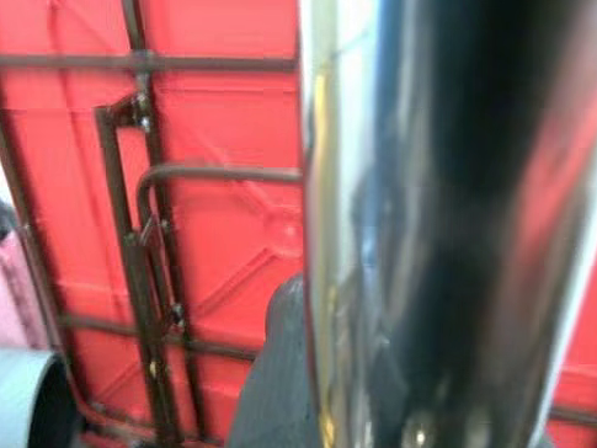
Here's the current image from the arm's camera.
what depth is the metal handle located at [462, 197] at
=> Approximately 6.1 cm.
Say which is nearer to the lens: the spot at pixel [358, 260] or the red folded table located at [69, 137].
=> The spot at pixel [358, 260], by the look of it.
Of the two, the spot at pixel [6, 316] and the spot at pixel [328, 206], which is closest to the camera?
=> The spot at pixel [328, 206] is closer to the camera.
